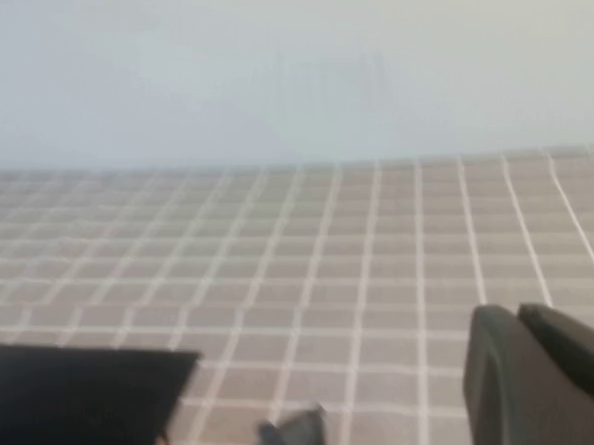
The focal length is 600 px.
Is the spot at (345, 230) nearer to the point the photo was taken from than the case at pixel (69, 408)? No
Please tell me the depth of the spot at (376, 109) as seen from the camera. Approx. 70.6 centimeters
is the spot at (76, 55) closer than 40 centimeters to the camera No
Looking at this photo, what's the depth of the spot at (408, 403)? Approx. 39.5 centimeters
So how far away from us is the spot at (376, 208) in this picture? Approx. 65.1 centimeters
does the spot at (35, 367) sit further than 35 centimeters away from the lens Yes
